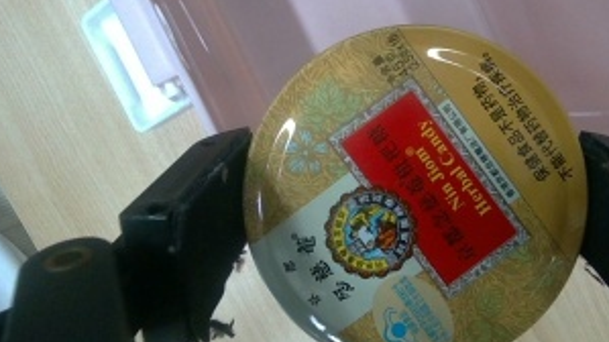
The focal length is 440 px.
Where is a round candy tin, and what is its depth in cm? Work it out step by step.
Pixel: (416, 184)
Opposite edges: (245, 198), (585, 198)
Size in pixels = 585 - 245 = 340 px
Actual size ≈ 6.5 cm
Depth = focal length * actual size / size in pixels = 440 * 6.5 / 340 = 8.4 cm
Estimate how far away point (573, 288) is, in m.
0.283
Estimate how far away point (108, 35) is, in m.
0.152
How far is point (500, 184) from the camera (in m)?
0.083
